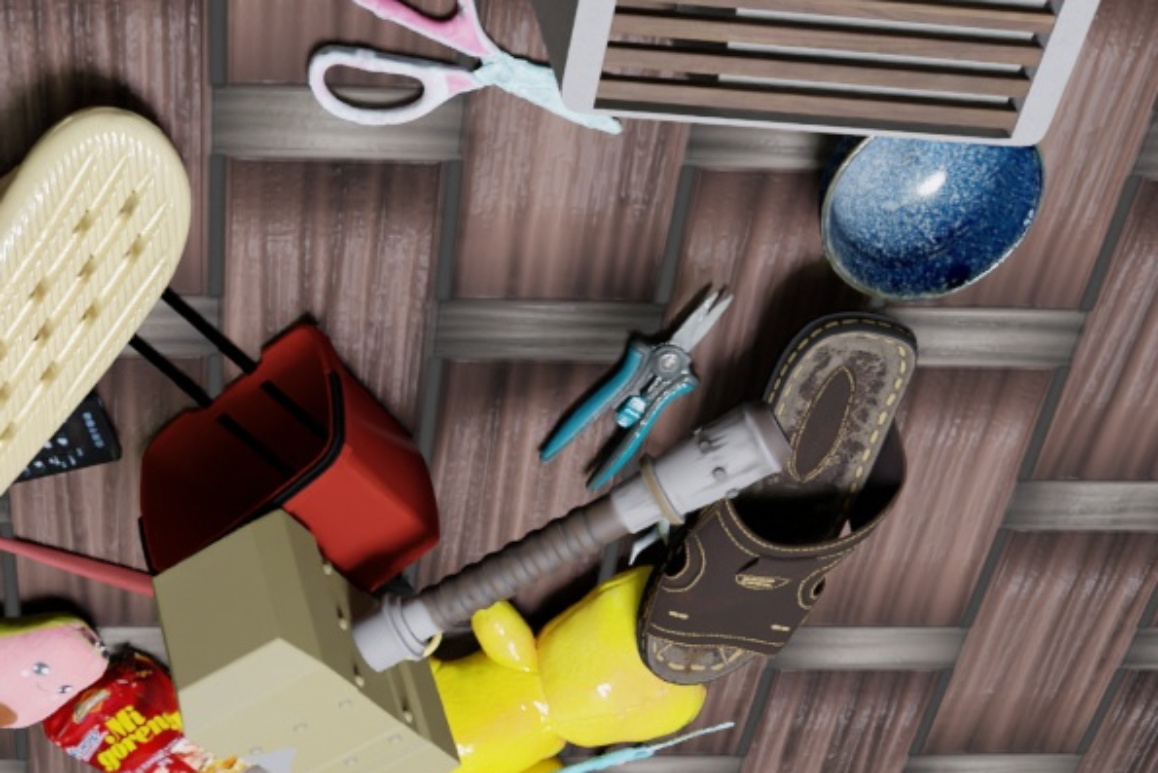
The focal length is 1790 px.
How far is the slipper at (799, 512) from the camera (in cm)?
101.7
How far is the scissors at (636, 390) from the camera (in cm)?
103.9
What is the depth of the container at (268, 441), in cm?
99.1
